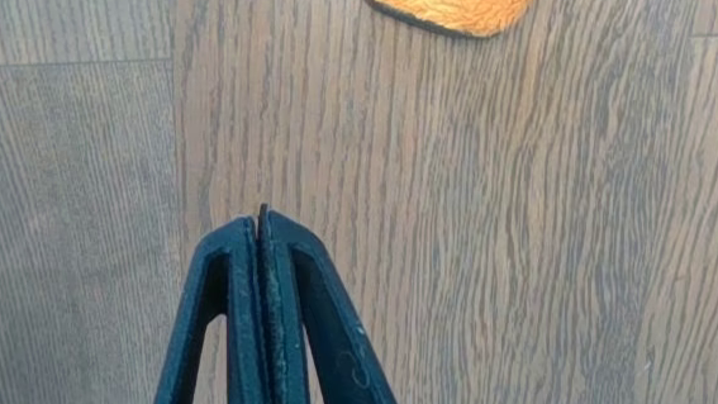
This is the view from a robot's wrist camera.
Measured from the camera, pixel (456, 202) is 17.6 inches away.
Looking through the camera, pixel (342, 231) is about 17.3 inches away.
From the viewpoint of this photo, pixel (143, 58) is 15.5 inches away.
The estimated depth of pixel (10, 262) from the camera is 16.1 inches.
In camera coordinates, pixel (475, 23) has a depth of 15.9 inches.
